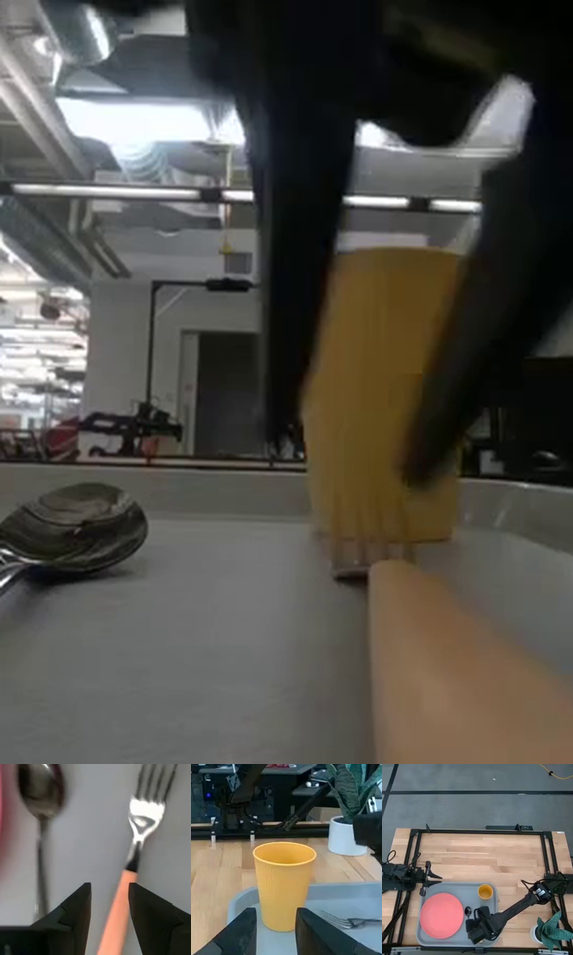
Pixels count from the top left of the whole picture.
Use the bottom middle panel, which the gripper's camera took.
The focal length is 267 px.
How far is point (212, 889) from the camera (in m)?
0.506
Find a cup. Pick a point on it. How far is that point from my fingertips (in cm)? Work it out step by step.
Where the fingertips would meet: pixel (275, 919), depth ≈ 11.0 cm
Cup: pixel (284, 885), depth ≈ 34.3 cm
Ahead = object depth − fingertip depth = 34.3 − 11.0 = 23.3 cm
Right of the fingertips ≈ 3.3 cm
Down from the fingertips ≈ -0.3 cm
Total distance = √(ahead² + right² + down²) = √(23.3² + 3.3² + (-0.3)²) = 23.5 cm
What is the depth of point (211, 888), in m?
0.510
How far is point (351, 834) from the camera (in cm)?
65.0
